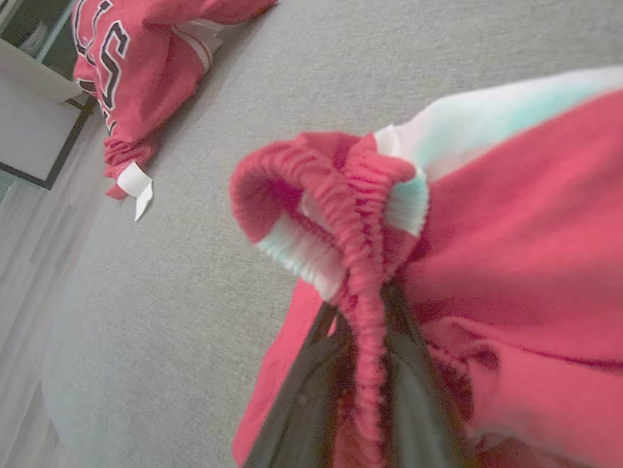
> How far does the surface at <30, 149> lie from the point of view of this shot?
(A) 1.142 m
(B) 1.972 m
B
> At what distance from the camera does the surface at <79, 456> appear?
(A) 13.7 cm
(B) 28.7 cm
B
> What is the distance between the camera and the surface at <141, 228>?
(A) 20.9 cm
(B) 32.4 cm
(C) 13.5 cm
B
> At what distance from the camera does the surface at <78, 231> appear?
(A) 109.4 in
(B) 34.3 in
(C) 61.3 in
C
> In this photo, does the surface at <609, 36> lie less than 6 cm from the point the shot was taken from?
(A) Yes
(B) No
B
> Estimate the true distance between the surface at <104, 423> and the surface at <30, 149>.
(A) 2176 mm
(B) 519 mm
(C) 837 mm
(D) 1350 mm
A
